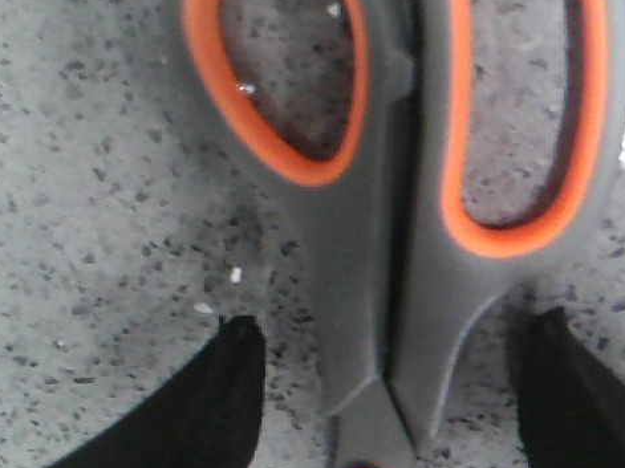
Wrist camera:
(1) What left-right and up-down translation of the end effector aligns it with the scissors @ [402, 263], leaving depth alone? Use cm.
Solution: right by 0.2 cm, up by 1.7 cm
